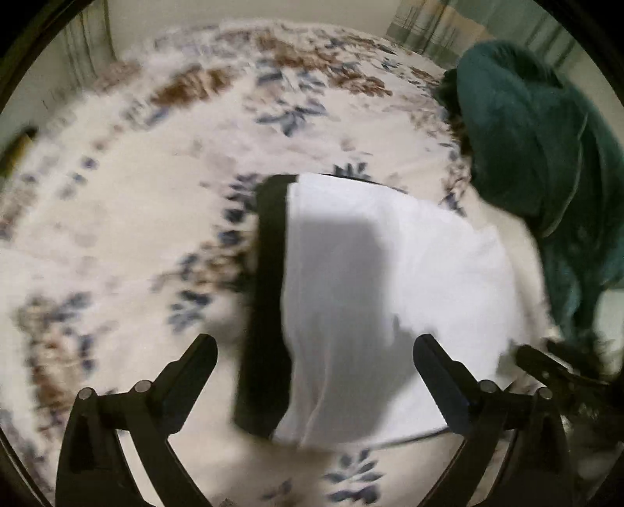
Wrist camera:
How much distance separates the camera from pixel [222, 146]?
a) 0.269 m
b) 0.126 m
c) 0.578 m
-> a
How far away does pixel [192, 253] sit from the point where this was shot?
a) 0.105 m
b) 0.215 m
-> b
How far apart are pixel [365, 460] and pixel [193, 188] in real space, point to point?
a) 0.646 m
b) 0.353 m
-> b
